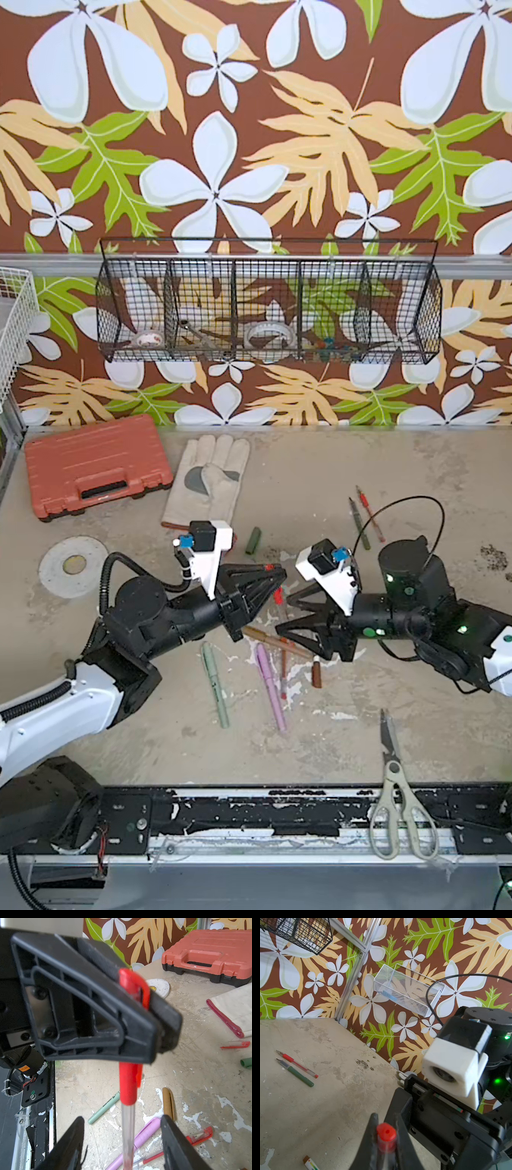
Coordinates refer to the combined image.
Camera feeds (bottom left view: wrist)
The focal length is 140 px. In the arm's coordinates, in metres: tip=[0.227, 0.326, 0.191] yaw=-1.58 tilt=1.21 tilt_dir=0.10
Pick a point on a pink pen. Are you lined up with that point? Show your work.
Pink pen: pixel (142, 1133)
Going straight down, the gripper lands at: (150, 1156)
Error right in the picture ≈ -0.009 m
Error up in the picture ≈ 0.028 m
Picture right, in the arm's axes = (cos(yaw), sin(yaw)) = (cos(-1.58), sin(-1.58)) = (-0.009, -1.000)
Picture up, in the arm's axes = (-sin(yaw), cos(yaw)) = (1.000, -0.009)
Move = error right · picture right + error up · picture up = -0.009 · (-0.009, -1.000) + 0.028 · (1.000, -0.009) = (0.028, 0.009) m
New position = tip + move = (0.227, 0.326) + (0.028, 0.009) = (0.255, 0.335) m
Distance to move = √(0.028² + 0.009²) = 0.029 m
Lined up (within 0.02 m)? 0.029 ≥ 0.02, so no
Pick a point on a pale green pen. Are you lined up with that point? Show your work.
Pale green pen: pixel (104, 1109)
Going straight down, the gripper lands at: (150, 1156)
Error right in the picture ≈ -0.081 m
Error up in the picture ≈ 0.071 m
Picture right, in the arm's axes = (cos(yaw), sin(yaw)) = (cos(-1.58), sin(-1.58)) = (-0.009, -1.000)
Picture up, in the arm's axes = (-sin(yaw), cos(yaw)) = (1.000, -0.009)
Move = error right · picture right + error up · picture up = -0.081 · (-0.009, -1.000) + 0.071 · (1.000, -0.009) = (0.072, 0.080) m
New position = tip + move = (0.227, 0.326) + (0.072, 0.080) = (0.299, 0.406) m
Distance to move = √(0.072² + 0.080²) = 0.108 m
Lined up (within 0.02 m)? 0.108 ≥ 0.02, so no
